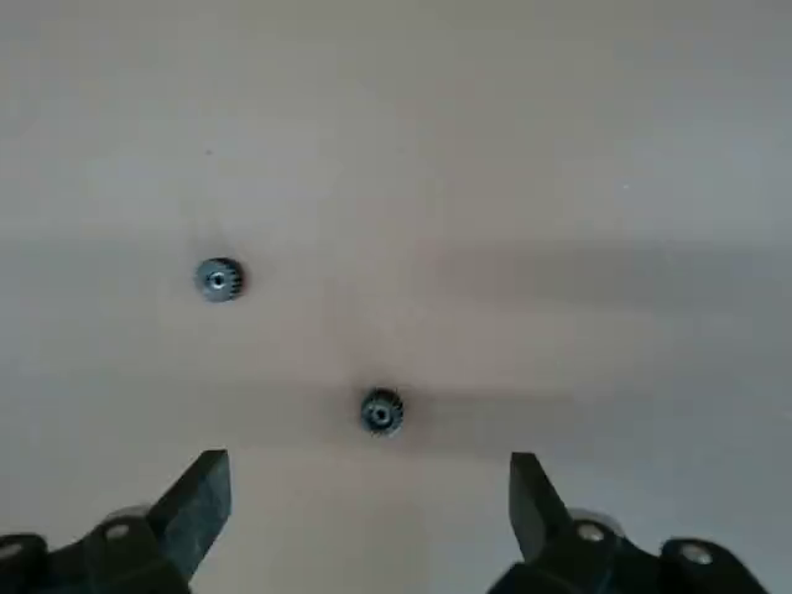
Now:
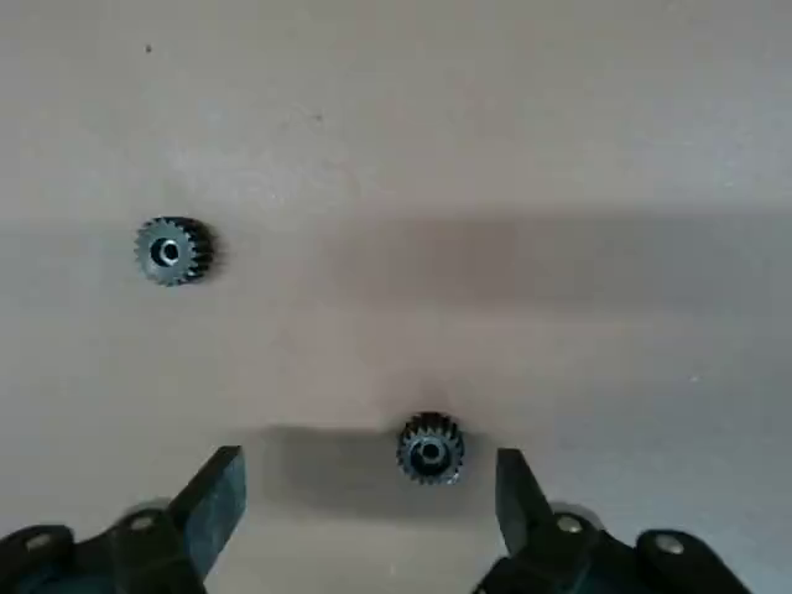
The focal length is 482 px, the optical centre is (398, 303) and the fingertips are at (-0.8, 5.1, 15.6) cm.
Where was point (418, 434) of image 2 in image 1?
[372, 403]
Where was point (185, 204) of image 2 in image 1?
[228, 249]
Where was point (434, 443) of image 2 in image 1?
[383, 409]
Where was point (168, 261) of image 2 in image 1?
[217, 286]
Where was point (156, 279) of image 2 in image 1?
[208, 297]
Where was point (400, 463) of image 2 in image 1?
[359, 422]
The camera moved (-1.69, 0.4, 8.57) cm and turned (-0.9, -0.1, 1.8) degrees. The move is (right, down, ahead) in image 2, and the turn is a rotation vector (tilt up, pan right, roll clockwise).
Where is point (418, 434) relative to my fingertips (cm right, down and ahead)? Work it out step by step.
In image 1: (372, 403)
Lens distortion: small
Corrected for the turn = (372, 403) rotated by (0.9, 0.1, -1.8) degrees = (376, 396)
Disparity in x = 376 − 418 = -42 px
Pixels from centre = 376 − 398 = -22 px
Depth = (focal length × move right − pixels from centre × move ahead) ÷ disparity = (482 × (-1.69) − (-22) × 8.57) ÷ (-42) = (-814.58 − (-188.54)) ÷ (-42) = -626.04 ÷ (-42) = 14.9 cm
Right of the camera = (x − centre x) × depth ÷ focal length = (418 − 398) × 14.9 ÷ 482 = 0.6 cm
Down from the camera = (y − centre y) × depth ÷ focal length = (434 − 303) × 14.9 ÷ 482 = 4.0 cm
From the fingertips = (right, down, depth) − fingertips = (0.6, 4.0, 14.9) − (-0.8, 5.1, 15.6) = (1.4, -1.1, -0.7) cm
Between the fingers? maybe
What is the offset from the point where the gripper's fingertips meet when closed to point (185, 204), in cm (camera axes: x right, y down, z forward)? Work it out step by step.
In image 1: (228, 249)
Lens distortion: small
Corrected for the turn = (228, 249) rotated by (0.9, 0.1, -1.8) degrees = (227, 247)
Disparity in y = 247 − 204 = 43 px
Pixels from centre = 247 − 303 = -56 px
Depth = (focal length × move down − pixels from centre × move ahead) ÷ disparity = (482 × 0.4 − (-56) × 8.57) ÷ 43 = (192.8 − (-479.92)) ÷ 43 = 672.72 ÷ 43 = 15.6 cm
Right of the camera = (x − centre x) × depth ÷ focal length = (185 − 398) × 15.6 ÷ 482 = -6.9 cm
Down from the camera = (y − centre y) × depth ÷ focal length = (204 − 303) × 15.6 ÷ 482 = -3.2 cm
From the fingertips = (right, down, depth) − fingertips = (-6.9, -3.2, 15.6) − (-0.8, 5.1, 15.6) = (-6.1, -8.3, 0.0) cm
Between the fingers? no
